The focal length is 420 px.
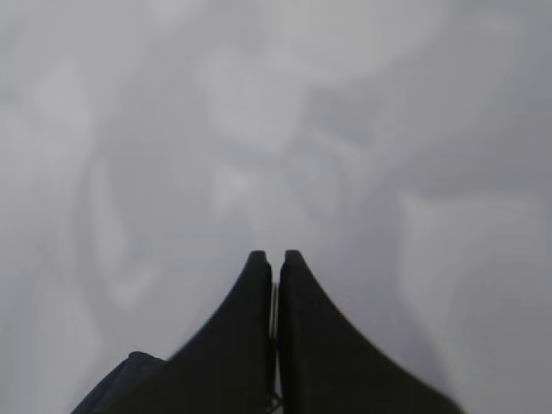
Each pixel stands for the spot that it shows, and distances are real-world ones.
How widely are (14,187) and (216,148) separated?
0.17m

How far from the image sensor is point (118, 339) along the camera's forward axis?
250mm

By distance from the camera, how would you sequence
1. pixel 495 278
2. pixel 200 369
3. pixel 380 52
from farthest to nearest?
pixel 380 52 → pixel 495 278 → pixel 200 369

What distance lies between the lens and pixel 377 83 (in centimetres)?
24.5

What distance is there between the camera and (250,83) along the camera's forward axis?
10.87 inches

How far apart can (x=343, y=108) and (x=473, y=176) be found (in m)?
0.08

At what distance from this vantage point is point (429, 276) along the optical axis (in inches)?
7.96

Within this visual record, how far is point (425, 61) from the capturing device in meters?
0.24

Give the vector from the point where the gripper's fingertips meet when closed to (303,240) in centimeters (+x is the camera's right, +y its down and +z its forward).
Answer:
(1.5, 0.1, 10.8)

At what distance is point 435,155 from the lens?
22.0 cm

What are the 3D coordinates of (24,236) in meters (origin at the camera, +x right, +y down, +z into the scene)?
(-0.179, 0.032, 0.301)

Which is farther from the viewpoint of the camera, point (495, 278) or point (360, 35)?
point (360, 35)

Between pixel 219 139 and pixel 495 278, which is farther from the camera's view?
pixel 219 139

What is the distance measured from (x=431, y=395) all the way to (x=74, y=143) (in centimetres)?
31.3

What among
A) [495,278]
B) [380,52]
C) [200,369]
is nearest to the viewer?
[200,369]

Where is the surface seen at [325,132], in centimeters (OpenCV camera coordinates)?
(2.8, -3.4, 24.6)

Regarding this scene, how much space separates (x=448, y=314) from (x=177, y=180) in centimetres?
17.3

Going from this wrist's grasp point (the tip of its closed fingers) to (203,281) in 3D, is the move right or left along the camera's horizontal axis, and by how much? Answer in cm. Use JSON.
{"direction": "left", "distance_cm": 4.1}

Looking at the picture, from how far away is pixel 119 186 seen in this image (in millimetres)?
286

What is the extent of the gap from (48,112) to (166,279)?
180mm

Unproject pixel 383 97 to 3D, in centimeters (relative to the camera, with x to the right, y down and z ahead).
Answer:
(6.0, -5.3, 24.1)

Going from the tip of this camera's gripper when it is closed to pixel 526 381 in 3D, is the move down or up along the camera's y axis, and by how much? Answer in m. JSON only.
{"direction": "down", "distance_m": 0.054}

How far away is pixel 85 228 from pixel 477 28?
0.27 m

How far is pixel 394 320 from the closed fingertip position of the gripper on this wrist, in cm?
10.5

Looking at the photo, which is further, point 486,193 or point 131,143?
point 131,143

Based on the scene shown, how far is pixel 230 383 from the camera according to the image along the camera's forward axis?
0.06 m

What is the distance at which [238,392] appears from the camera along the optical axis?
0.06m
